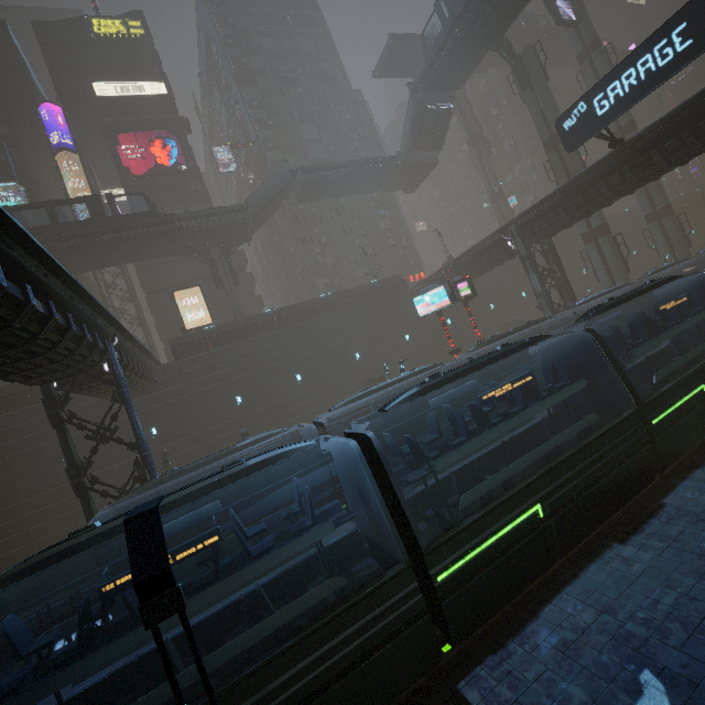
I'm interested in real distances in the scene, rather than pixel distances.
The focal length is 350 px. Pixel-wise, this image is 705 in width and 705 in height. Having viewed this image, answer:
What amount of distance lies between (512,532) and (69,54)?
6112 cm

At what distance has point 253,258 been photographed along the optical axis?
2411 inches

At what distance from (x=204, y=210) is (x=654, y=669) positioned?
3693cm

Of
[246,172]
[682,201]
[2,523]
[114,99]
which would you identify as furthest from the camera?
[682,201]

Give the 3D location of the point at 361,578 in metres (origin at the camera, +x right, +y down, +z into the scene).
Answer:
(0.23, 5.48, 8.53)

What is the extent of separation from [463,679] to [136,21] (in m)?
66.1

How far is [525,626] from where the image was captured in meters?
7.34

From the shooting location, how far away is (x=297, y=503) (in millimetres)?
8383

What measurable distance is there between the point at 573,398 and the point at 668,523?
4.27 meters

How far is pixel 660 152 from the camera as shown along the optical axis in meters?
17.7

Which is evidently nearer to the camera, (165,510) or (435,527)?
(165,510)

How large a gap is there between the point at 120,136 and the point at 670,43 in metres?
46.9

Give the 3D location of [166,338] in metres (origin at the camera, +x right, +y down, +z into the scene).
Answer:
(-20.49, -1.52, 38.91)

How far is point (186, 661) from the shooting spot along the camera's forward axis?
7.37 metres

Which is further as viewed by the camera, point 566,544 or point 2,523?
point 2,523

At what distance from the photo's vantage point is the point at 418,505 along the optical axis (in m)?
9.34

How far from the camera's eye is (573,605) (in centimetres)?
740

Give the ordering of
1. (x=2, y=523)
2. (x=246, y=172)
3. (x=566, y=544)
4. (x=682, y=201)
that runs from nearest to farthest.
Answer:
(x=566, y=544) < (x=2, y=523) < (x=246, y=172) < (x=682, y=201)

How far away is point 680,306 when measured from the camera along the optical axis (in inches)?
517

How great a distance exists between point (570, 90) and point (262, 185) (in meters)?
80.4

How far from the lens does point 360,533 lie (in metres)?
9.63

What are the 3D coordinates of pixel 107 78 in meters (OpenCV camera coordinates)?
(-28.49, -31.81, 40.97)

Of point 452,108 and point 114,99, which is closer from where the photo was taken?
point 452,108
